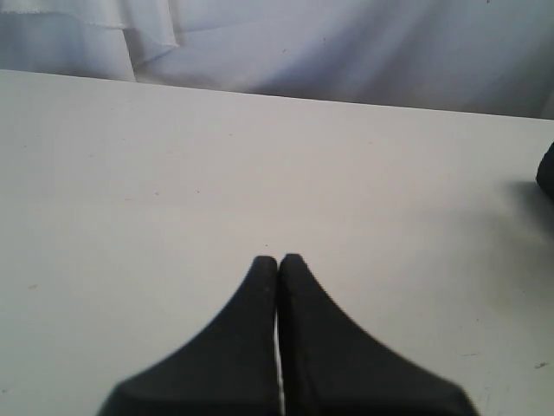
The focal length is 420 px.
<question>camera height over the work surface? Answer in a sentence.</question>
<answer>The camera is at 26.3 cm.</answer>
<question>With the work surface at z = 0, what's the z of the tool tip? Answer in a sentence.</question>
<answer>I'd estimate 17.0 cm.</answer>
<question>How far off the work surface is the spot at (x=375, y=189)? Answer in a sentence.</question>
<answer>It's 0.0 cm up.</answer>
